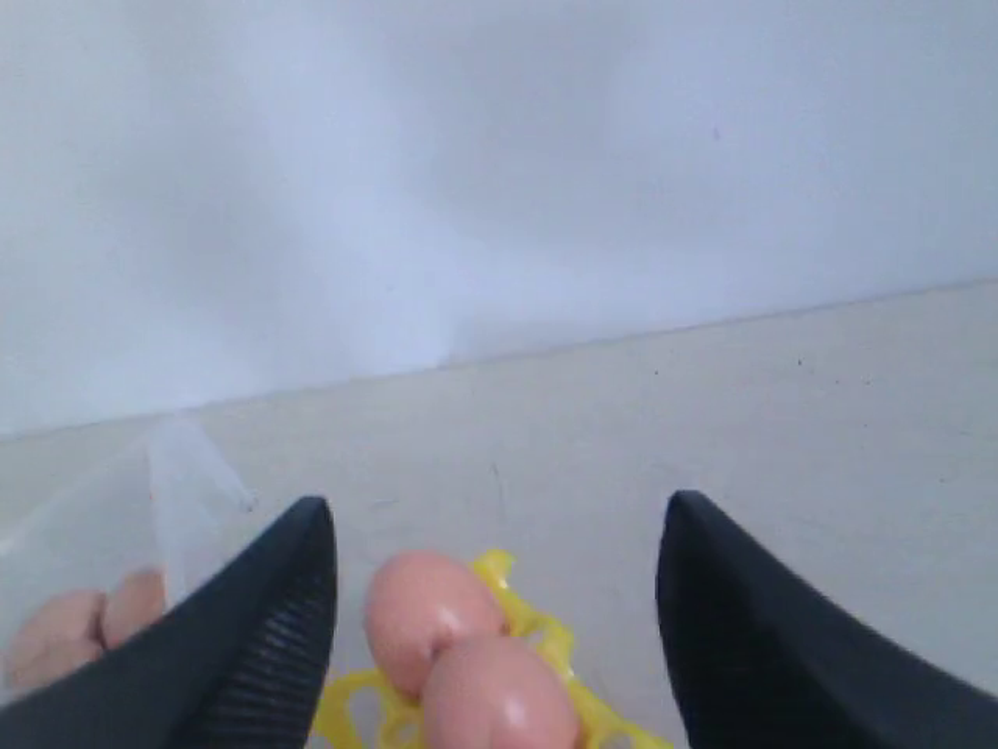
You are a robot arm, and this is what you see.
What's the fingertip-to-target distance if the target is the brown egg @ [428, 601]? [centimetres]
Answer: 13.6
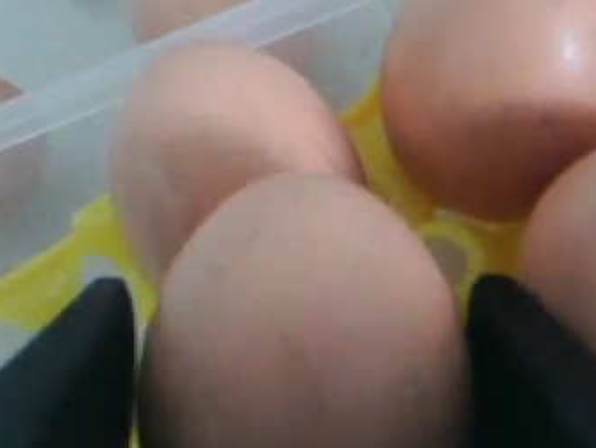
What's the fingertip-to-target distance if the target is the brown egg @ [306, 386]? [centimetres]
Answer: 3.2
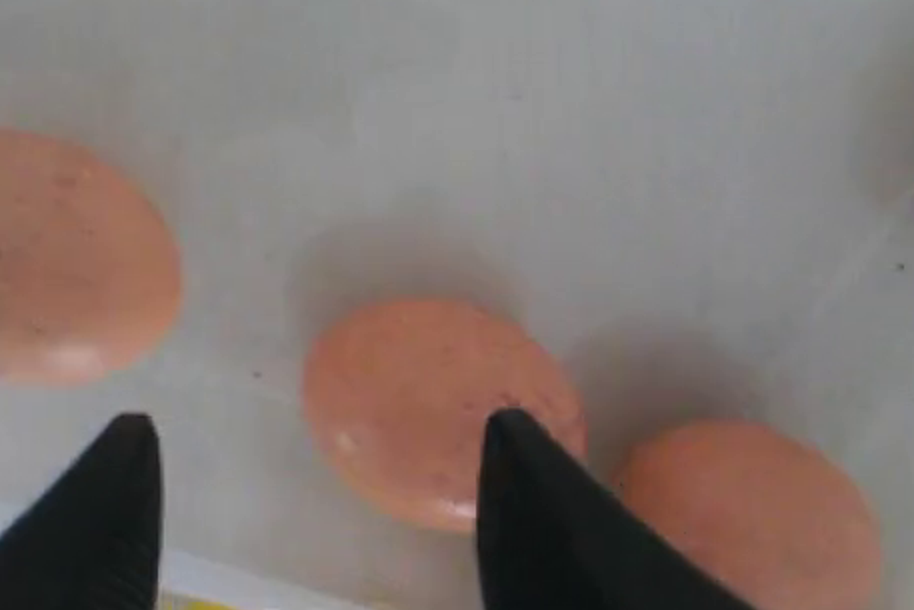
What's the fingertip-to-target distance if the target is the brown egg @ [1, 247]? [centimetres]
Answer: 6.8
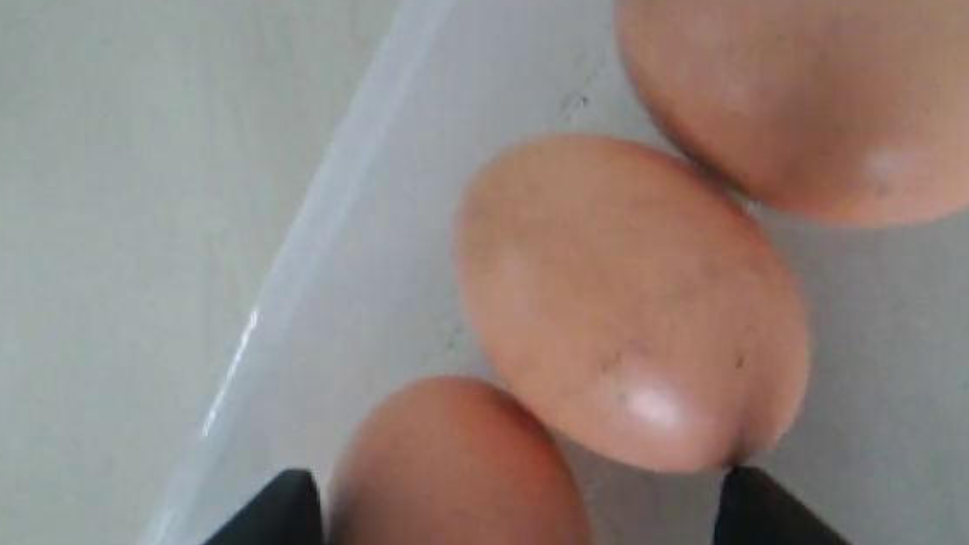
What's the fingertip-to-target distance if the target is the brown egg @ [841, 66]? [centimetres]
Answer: 7.3
